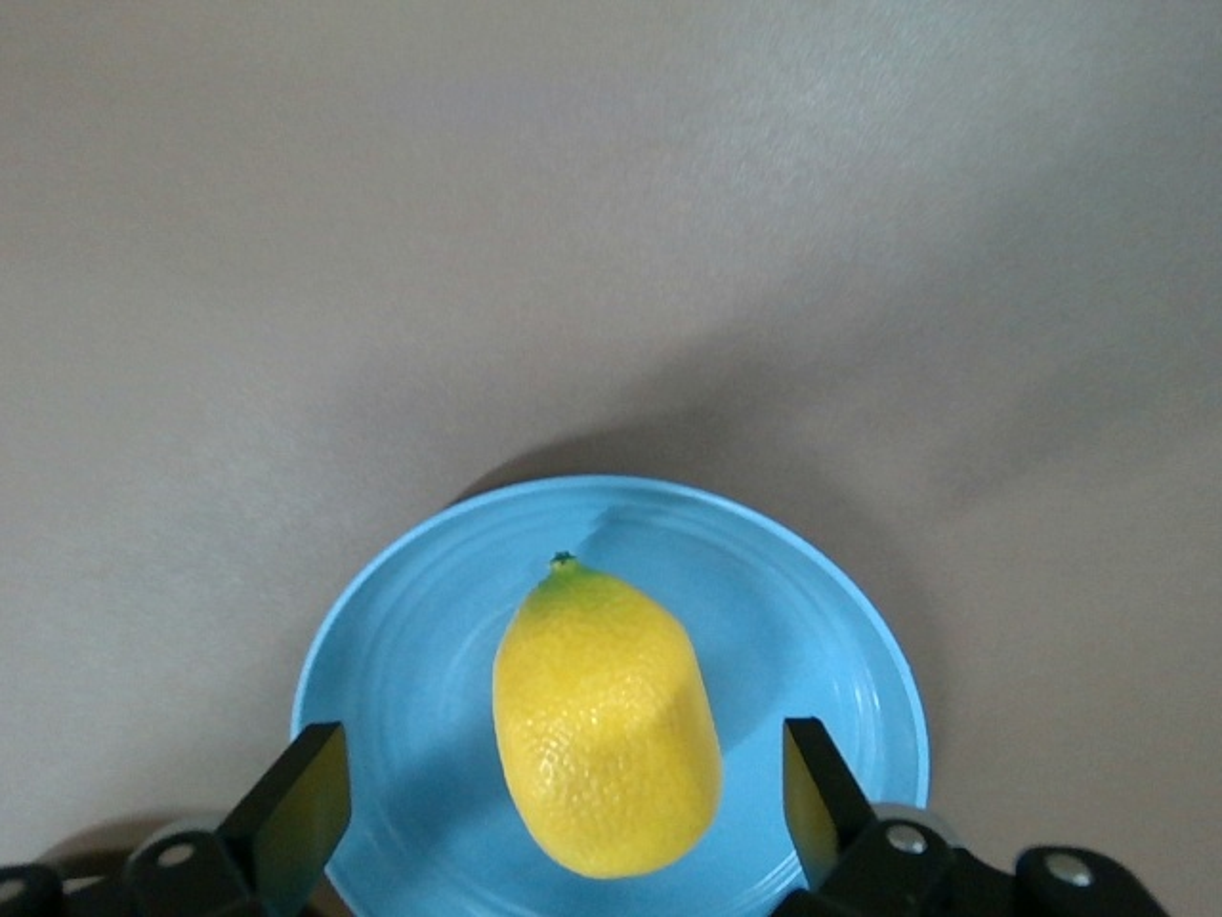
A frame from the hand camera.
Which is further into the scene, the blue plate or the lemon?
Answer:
blue plate
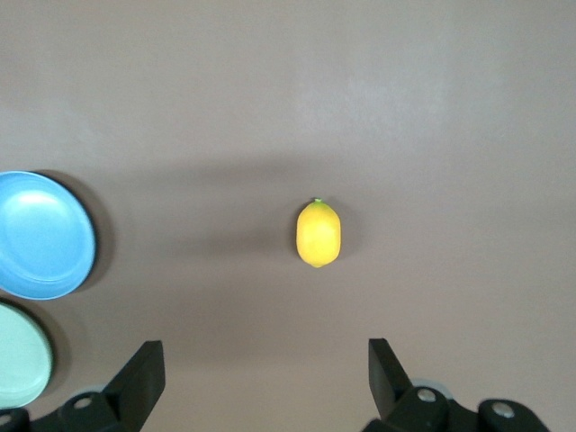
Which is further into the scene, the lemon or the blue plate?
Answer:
blue plate
